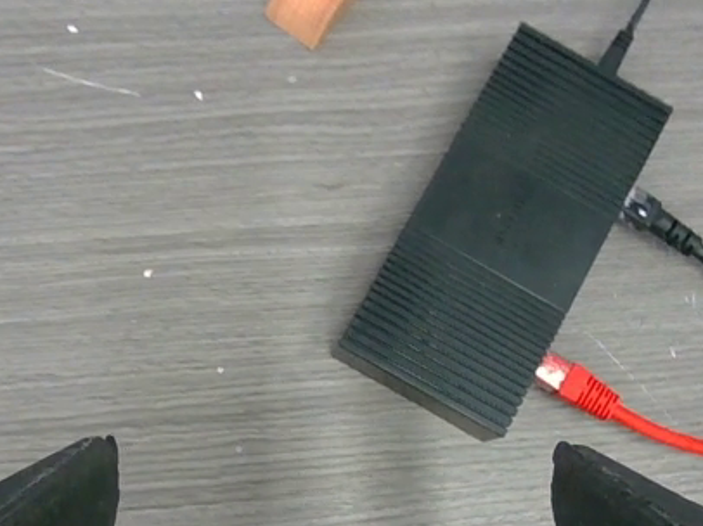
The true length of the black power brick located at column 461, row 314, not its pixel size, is 6 in.
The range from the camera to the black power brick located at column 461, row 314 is 10 in.
